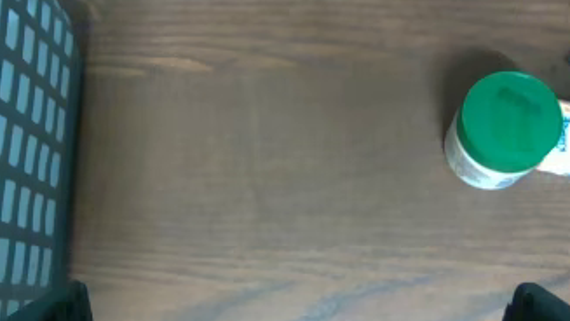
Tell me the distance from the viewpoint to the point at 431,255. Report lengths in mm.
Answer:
438 millimetres.
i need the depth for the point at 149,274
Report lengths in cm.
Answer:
45.8 centimetres.
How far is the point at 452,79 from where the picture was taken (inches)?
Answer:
18.4 inches.
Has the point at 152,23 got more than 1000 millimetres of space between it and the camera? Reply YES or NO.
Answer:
NO.
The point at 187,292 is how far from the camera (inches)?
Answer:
17.8 inches.
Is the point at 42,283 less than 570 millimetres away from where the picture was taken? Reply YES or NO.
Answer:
YES.
